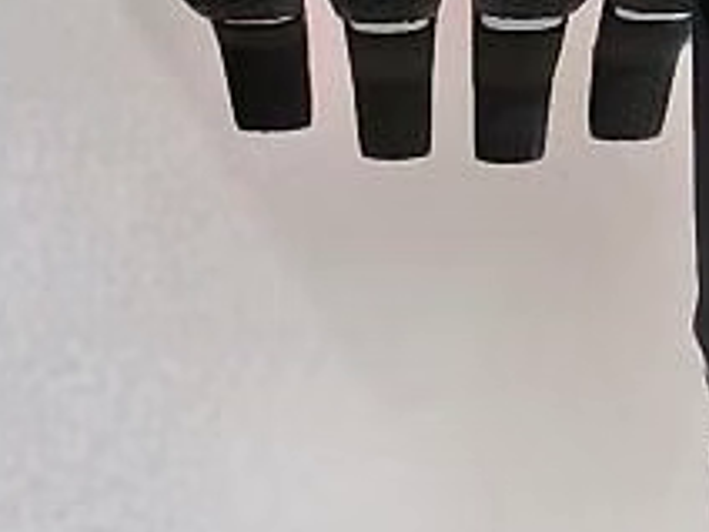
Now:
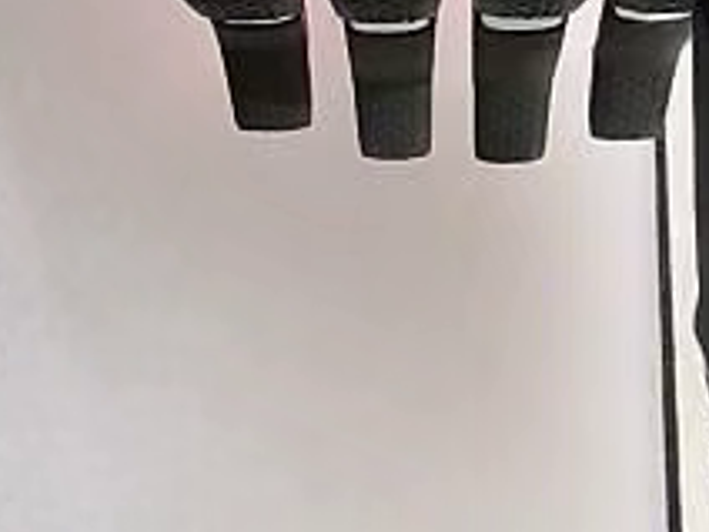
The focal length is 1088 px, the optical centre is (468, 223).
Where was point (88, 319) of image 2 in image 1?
[375, 358]
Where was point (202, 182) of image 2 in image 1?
[429, 206]
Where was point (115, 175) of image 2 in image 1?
[357, 222]
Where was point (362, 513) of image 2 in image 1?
[658, 475]
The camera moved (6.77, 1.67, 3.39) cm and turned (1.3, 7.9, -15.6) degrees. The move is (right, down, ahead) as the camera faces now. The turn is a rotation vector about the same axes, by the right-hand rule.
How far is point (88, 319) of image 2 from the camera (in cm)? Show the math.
Match in image 1: (375, 358)
Lens distortion: small
Without the rotation = (375, 358) rotated by (-1.3, -7.9, 15.6) degrees = (185, 335)
Parallax in x = 185 - 88 = 97 px
Pixels from centre = 185 - 468 = -283 px
Depth = (focal length * move right - pixels from centre * move ahead) / parallax = (1088 * 6.77 - (-283) * 3.39) / 97 = (7365.76 - (-959.37)) / 97 = 8325.13 / 97 = 85.8 cm
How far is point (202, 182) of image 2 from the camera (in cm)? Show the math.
Match in image 1: (429, 206)
Lens distortion: small
Without the rotation = (429, 206) rotated by (-1.3, -7.9, 15.6) degrees = (282, 200)
Parallax in x = 282 - 202 = 80 px
Pixels from centre = 282 - 468 = -186 px
Depth = (focal length * move right - pixels from centre * move ahead) / parallax = (1088 * 6.77 - (-186) * 3.39) / 80 = (7365.76 - (-630.54)) / 80 = 7996.3 / 80 = 100.0 cm
